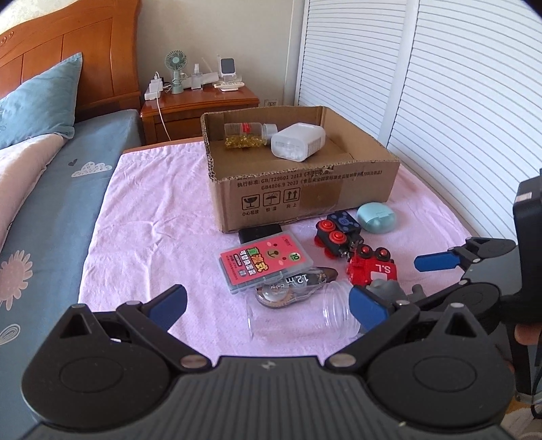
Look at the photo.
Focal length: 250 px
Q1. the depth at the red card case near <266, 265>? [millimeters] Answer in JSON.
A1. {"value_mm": 244}

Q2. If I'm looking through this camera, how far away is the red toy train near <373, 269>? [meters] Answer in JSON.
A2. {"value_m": 0.239}

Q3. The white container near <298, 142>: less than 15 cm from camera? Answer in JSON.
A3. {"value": false}

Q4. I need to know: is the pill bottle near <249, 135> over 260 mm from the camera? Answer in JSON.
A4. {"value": true}

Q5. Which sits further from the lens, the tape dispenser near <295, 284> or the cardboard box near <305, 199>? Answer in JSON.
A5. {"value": "cardboard box"}

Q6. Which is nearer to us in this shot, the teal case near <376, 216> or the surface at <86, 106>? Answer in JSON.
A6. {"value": "teal case near <376, 216>"}

